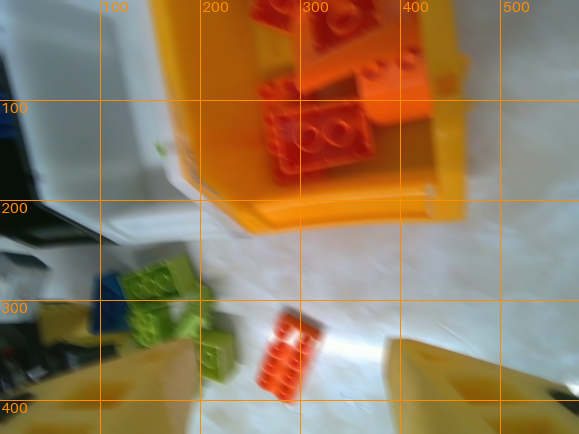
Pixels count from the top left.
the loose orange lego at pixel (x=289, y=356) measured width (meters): 0.032
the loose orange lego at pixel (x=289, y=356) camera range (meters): 0.252
